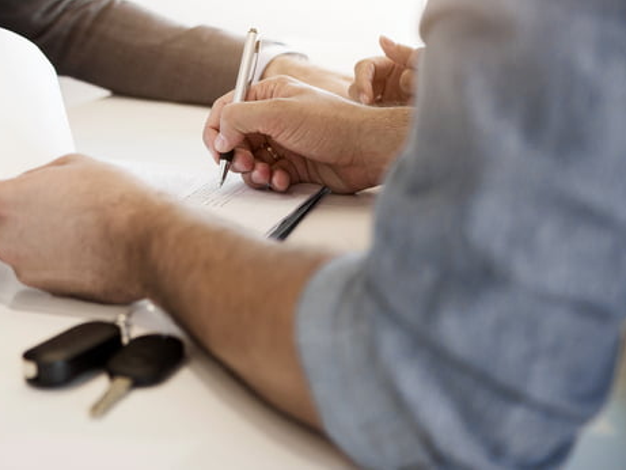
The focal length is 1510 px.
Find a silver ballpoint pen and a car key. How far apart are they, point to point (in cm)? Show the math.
Silver ballpoint pen: pixel (241, 90), depth ≈ 130.6 cm
Car key: pixel (71, 353), depth ≈ 94.4 cm
Difference in the image plane ≈ 21.6 cm
Depth difference = 130.6 − 94.4 = 36.2 cm
Straight-line distance = √(difference in the image plane² + depth difference²) = √(21.6² + 36.2²) = 42.2 cm
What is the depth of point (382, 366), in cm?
84.6
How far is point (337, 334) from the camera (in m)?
0.869
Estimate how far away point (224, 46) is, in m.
1.618
